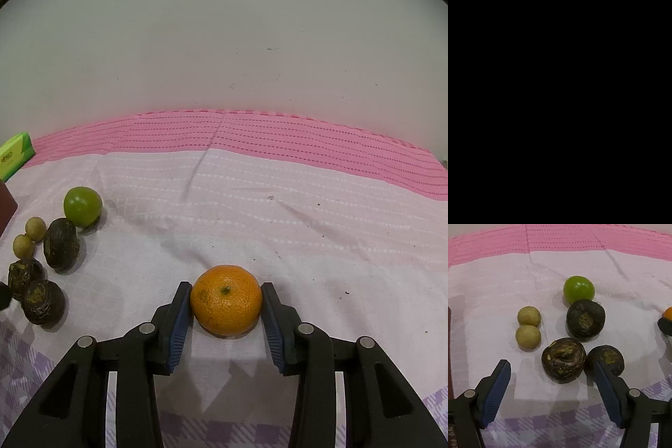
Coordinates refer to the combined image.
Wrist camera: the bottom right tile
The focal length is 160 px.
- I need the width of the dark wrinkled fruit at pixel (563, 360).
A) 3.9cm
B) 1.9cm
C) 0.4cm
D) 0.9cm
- A) 3.9cm
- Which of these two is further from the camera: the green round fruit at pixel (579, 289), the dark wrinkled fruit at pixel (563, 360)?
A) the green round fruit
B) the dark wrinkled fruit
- A) the green round fruit
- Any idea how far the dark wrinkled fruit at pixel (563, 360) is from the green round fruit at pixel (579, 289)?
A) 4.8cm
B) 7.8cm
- B) 7.8cm
